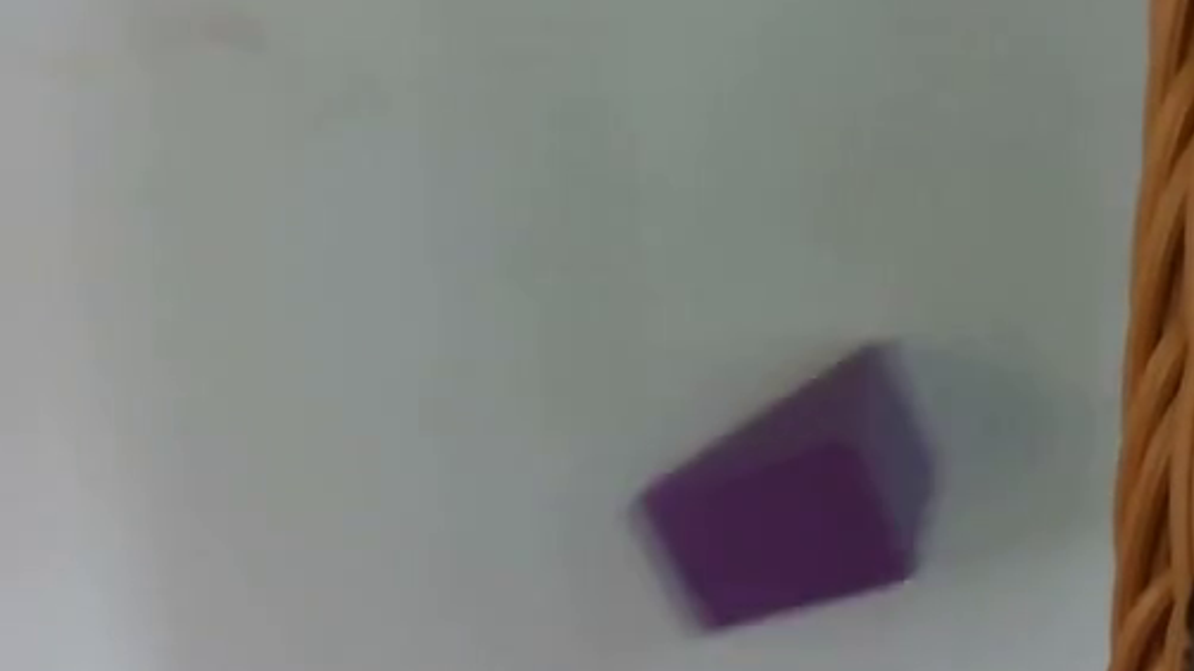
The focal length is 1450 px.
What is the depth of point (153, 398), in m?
0.217
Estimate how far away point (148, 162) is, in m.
0.216
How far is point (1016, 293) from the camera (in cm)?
29.6
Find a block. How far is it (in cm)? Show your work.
Pixel: (800, 508)
Edge pixels: (757, 417), (858, 592)
Span in the image = sqrt((858 - 757)^2 + (592 - 417)^2) = 202 px
Real span ≈ 3.6 cm
Distance from the camera = focal length * real span / span in the image = 1450 * 3.6 / 202 = 25.8 cm
